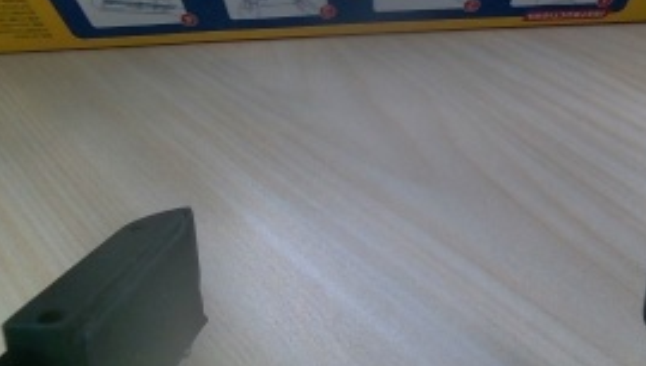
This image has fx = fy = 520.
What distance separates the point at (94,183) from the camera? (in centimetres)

Roughly 18.3 cm from the viewpoint.

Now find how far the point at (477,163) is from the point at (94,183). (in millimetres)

My estimate is 128 mm.

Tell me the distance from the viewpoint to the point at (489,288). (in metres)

Estimated at 0.144 m.

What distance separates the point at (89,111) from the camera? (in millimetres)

That's 203 mm.

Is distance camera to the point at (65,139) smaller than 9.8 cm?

no

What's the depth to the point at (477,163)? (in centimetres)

16.8 cm.

